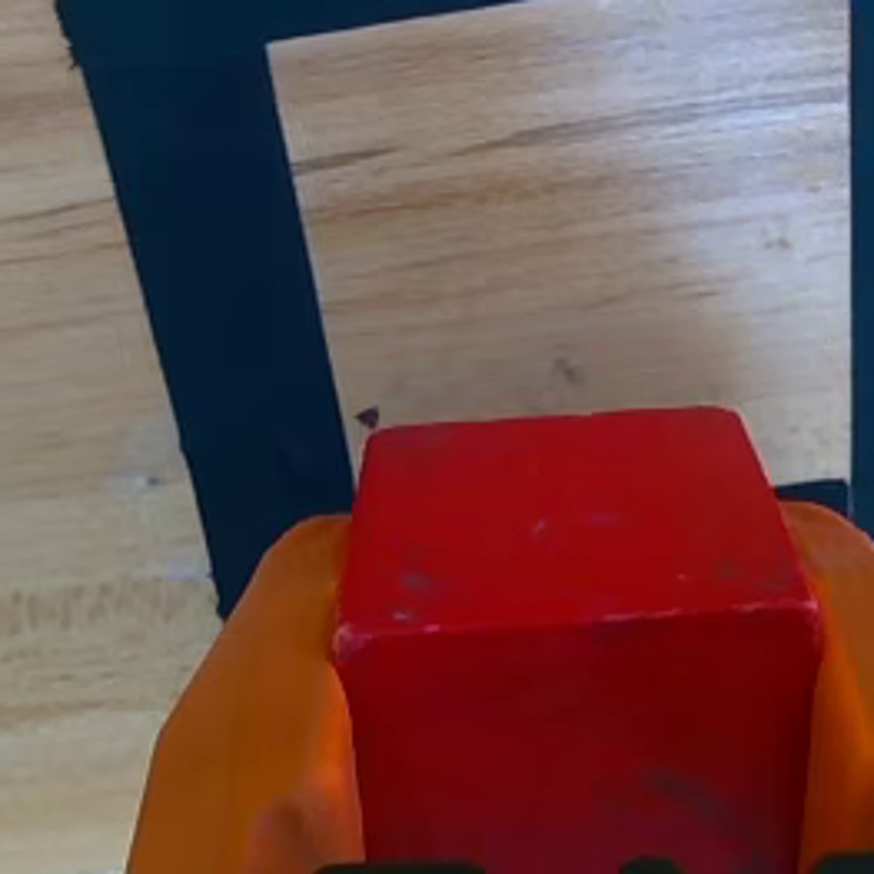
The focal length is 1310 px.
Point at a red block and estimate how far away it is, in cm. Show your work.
Pixel: (576, 609)
Edge pixels: (341, 674), (818, 642)
Apparent span = √((818 − 341)² + (674 − 642)²) = 478 px
Actual span ≈ 4.1 cm
Distance = focal length × actual span ÷ apparent span = 1310 × 4.1 ÷ 478 = 11.2 cm
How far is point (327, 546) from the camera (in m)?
0.132
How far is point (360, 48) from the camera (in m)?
0.139
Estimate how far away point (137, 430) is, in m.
0.158
